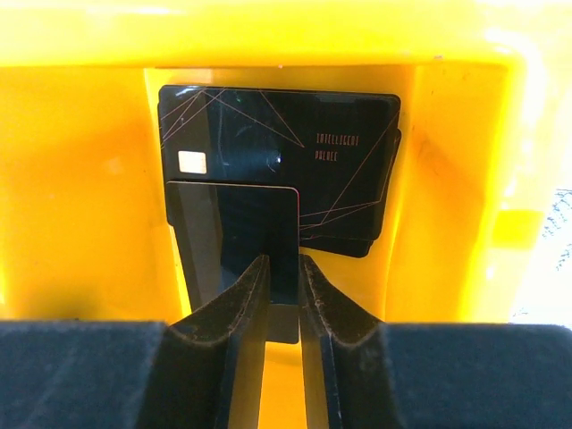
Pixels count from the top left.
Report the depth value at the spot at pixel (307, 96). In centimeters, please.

Approximately 11.3 cm.

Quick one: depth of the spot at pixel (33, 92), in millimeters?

Approximately 86 mm.

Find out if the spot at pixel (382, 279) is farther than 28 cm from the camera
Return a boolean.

False

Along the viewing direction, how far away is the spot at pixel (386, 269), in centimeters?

Approximately 14.2 cm.

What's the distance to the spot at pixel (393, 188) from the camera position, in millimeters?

Approximately 127 mm.

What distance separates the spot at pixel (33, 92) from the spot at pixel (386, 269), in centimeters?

Approximately 12.8 cm.

